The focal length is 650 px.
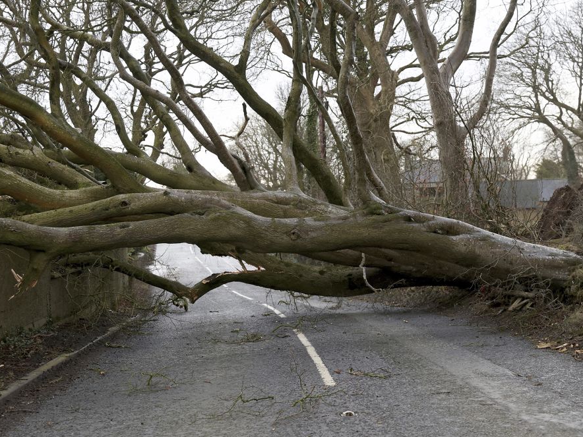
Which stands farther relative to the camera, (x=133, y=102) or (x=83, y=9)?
(x=133, y=102)

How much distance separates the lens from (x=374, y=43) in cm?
2096

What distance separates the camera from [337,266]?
54.9 ft

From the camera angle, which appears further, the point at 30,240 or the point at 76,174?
the point at 76,174

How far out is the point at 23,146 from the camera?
13.5 metres

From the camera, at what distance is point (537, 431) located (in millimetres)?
5429

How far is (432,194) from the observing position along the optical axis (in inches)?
725

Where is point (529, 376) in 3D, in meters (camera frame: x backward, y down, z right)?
(-7.66, 1.84, 2.78)

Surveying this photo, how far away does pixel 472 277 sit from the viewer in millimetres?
13164

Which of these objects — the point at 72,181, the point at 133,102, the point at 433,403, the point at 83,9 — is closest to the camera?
the point at 433,403

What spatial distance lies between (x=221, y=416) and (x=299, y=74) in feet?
22.6

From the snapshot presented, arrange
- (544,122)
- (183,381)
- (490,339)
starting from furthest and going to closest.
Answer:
(544,122), (490,339), (183,381)

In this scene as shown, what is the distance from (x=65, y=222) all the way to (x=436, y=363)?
5.91 meters

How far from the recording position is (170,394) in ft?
25.2

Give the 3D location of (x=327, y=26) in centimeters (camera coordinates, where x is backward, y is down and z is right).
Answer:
(-1589, -466, 87)

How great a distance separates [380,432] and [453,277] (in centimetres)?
821

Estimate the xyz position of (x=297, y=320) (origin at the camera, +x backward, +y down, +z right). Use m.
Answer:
(-14.98, 2.34, 0.14)

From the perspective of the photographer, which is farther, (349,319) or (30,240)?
(349,319)

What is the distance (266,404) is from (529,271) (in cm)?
699

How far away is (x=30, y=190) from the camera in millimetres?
11139

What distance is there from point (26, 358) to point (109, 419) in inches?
150

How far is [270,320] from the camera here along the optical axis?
15288mm

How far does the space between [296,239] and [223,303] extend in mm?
11195
